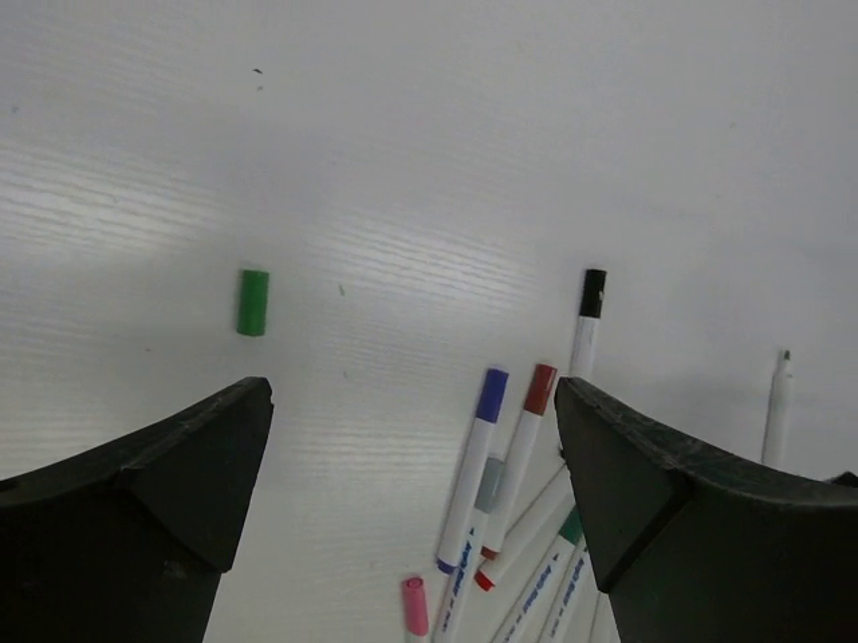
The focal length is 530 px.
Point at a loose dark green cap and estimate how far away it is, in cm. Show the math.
Pixel: (252, 302)
Opposite edges: (250, 336), (254, 270)
Span in the image = √((254 - 250)² + (336 - 270)²) = 66 px
Actual span ≈ 3.1 cm
Distance = focal length · actual span / span in the image = 530 · 3.1 / 66 = 24.9 cm
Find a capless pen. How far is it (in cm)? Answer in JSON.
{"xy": [776, 409], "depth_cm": 42.5}
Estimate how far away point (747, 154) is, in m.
0.378
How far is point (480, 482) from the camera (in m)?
0.308
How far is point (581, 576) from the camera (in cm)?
34.8
